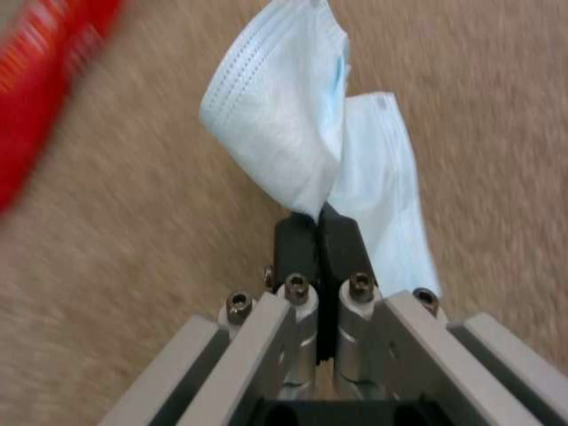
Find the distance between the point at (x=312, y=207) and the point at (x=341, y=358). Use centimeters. 4.9 centimeters
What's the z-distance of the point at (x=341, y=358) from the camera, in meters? 0.099 meters
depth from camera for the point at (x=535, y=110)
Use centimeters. 20.6 centimeters
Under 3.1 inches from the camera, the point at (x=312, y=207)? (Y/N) N
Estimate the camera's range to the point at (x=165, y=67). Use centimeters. 25.5 centimeters
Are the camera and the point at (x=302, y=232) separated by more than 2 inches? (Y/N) Y
